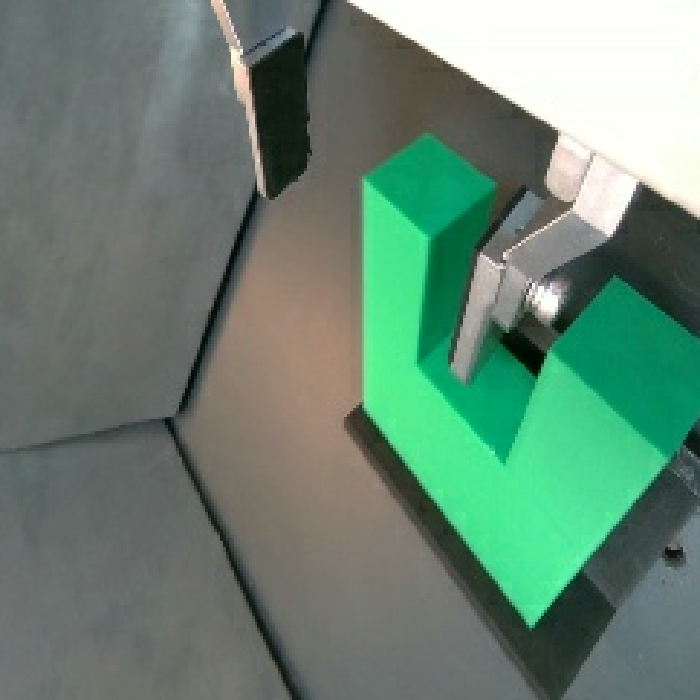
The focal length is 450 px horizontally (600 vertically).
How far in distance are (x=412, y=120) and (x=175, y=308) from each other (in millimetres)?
201

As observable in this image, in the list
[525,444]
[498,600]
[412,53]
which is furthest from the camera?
[412,53]

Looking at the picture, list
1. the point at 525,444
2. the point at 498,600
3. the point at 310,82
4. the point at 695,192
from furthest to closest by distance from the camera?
the point at 310,82 > the point at 498,600 > the point at 525,444 > the point at 695,192

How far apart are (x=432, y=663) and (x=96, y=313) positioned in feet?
0.962

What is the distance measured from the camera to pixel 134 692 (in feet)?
0.945

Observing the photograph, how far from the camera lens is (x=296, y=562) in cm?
29.0

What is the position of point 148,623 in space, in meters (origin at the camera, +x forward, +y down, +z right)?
(0.307, 0.142, -0.139)

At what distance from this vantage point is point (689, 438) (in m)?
0.143

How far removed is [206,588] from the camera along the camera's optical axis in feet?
1.033

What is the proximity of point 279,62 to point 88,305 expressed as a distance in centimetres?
27.3

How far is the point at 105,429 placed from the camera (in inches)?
14.93

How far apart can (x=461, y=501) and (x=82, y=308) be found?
300 mm

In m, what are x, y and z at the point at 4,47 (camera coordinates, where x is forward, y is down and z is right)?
(0.285, -0.146, -0.223)

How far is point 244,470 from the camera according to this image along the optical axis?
0.322 meters

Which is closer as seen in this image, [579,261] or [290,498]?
[579,261]

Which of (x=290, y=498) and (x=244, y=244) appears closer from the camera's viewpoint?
(x=290, y=498)

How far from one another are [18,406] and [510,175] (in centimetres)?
39.0

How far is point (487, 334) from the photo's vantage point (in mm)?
139

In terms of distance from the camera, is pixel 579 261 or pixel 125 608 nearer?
pixel 579 261

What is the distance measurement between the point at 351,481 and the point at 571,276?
142 millimetres

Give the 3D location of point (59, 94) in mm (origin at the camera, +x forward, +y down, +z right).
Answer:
(291, -127, -192)

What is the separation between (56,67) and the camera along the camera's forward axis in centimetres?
28.6

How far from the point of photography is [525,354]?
0.206m
